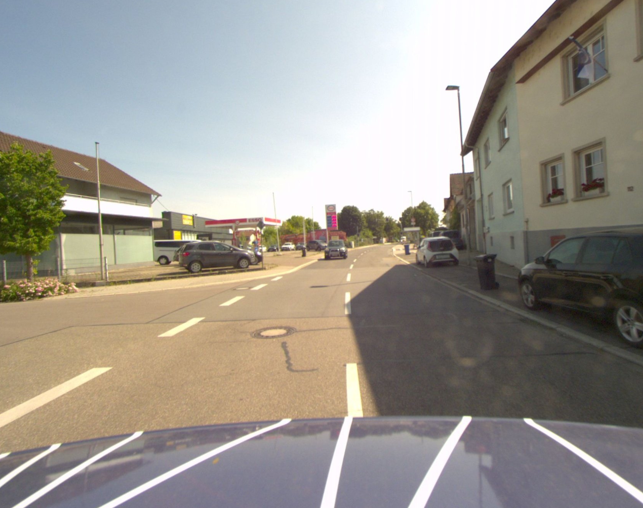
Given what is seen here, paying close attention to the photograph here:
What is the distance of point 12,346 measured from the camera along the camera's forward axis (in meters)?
7.00

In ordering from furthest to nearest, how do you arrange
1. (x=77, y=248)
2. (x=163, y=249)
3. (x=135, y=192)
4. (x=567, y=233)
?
(x=135, y=192) > (x=163, y=249) > (x=77, y=248) > (x=567, y=233)

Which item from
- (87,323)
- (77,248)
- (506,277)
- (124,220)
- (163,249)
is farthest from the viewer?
(163,249)

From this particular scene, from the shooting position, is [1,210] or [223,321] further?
[1,210]

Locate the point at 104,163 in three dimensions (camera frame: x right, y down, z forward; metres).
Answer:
(-20.13, -8.53, 34.32)

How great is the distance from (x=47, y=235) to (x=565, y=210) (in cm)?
1827

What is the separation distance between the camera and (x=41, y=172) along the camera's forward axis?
14.6 meters

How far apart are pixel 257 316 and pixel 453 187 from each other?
40.5 meters

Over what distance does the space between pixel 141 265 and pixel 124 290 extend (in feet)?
38.5

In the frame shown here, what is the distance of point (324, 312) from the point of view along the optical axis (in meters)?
8.42

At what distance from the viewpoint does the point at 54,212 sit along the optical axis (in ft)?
48.7

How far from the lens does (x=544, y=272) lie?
5.82m

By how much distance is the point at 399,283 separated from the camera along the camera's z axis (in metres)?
12.8

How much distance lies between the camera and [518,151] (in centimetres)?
1180

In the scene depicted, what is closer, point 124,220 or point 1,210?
point 1,210

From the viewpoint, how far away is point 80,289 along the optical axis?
1678cm

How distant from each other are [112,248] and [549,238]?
24869 millimetres

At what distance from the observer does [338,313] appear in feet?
26.8

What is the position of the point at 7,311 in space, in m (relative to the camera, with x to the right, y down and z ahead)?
(-9.76, 1.77, 11.90)

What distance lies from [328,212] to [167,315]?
157 feet

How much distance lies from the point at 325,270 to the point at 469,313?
1236cm

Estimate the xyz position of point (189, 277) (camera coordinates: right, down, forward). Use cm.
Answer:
(-659, 114, 1837)

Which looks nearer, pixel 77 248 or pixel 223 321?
pixel 223 321
